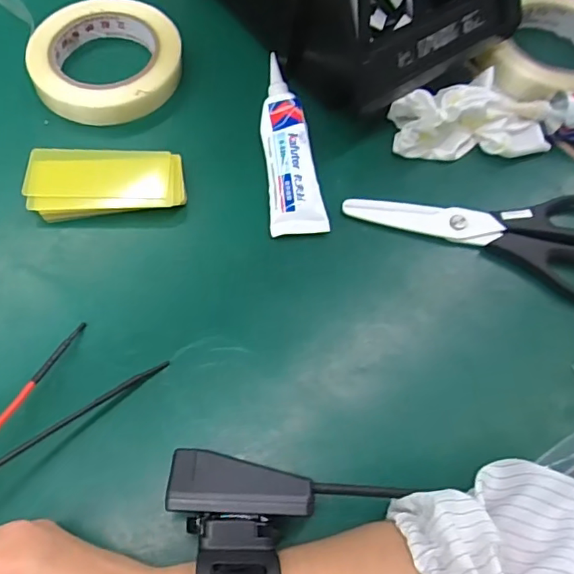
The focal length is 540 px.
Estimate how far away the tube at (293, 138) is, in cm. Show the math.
Opposite edges: (273, 53), (291, 235)
True size ~ 13.0 cm
Apparent size = sqrt((291 - 273)**2 + (235 - 53)**2) = 183 px
Distance = focal length * true size / apparent size = 540 * 13.0 / 183 = 38.4 cm
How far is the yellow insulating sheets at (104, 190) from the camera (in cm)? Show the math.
Opposite edges: (22, 184), (184, 184)
True size ~ 11.1 cm
Apparent size = 184 - 22 = 162 px
Distance = focal length * true size / apparent size = 540 * 11.1 / 162 = 37.0 cm
